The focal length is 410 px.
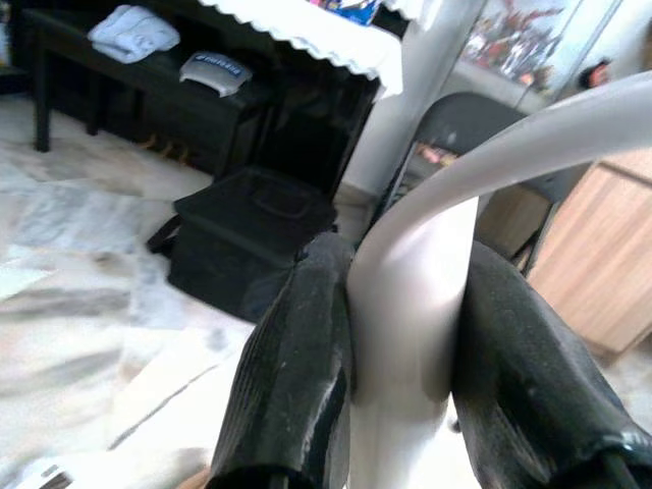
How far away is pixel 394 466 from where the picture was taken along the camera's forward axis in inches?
3.25

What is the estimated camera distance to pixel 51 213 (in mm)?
1082

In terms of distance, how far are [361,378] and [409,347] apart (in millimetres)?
12

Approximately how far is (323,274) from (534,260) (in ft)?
3.60

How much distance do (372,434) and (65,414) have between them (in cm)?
86.5

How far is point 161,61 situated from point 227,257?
0.60 meters

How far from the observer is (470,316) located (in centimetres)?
6.8

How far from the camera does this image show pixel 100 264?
100.2cm

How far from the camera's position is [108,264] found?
1.01 m

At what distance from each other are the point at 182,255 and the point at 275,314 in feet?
3.21

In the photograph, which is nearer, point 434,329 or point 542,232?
point 434,329

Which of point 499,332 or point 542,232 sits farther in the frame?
point 542,232

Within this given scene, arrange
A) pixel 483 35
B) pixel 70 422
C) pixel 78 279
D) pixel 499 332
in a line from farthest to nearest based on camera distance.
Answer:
pixel 483 35, pixel 78 279, pixel 70 422, pixel 499 332

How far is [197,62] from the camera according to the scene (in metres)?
1.13

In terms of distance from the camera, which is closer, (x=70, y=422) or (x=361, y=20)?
(x=70, y=422)

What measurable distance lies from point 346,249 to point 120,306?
982 millimetres

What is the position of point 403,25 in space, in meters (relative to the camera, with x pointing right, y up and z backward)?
(0.231, 0.648, -1.276)

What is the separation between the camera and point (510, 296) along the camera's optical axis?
0.07m

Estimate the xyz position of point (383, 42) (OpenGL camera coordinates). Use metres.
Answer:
(0.144, 0.511, -1.090)

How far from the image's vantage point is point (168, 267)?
107.8 centimetres

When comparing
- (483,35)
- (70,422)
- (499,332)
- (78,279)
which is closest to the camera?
(499,332)

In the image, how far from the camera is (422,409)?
7.6 cm

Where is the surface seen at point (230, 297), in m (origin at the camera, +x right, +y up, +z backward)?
(-0.238, -0.151, -0.991)
